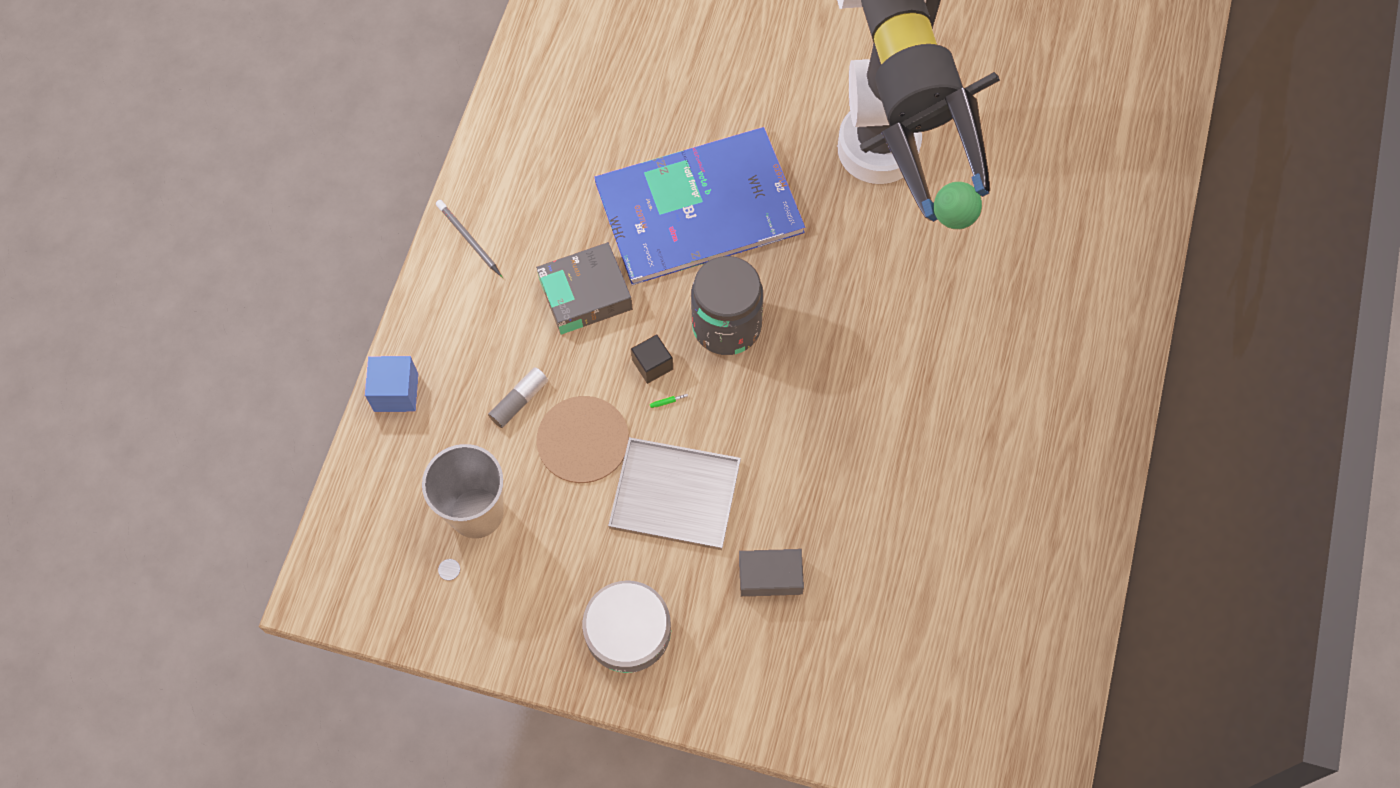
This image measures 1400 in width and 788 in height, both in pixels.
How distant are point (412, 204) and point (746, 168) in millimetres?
866

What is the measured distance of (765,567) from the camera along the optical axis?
1.495 meters

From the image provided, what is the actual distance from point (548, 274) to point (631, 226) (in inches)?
4.36

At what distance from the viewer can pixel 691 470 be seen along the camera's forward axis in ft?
5.123

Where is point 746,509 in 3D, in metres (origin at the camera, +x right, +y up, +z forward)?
(0.047, -0.117, 1.548)

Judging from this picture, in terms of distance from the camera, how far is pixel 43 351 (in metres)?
2.301

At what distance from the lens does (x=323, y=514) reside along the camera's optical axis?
155.1 cm

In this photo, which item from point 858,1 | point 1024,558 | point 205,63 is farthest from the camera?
point 205,63

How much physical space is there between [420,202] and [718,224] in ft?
2.861

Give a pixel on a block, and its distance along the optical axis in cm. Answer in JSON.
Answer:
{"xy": [771, 572], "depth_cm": 149.3}

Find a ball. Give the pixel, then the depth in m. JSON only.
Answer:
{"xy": [957, 205], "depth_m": 1.245}

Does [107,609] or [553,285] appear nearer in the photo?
[553,285]

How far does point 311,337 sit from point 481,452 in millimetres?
917

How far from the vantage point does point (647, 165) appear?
169.1 centimetres

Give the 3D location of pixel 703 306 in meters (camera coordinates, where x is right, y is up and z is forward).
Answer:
(0.004, 0.088, 1.533)

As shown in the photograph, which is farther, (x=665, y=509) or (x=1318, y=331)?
(x=665, y=509)

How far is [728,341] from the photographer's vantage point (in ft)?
5.172

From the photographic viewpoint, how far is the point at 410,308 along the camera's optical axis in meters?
1.641

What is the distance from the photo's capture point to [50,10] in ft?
8.352
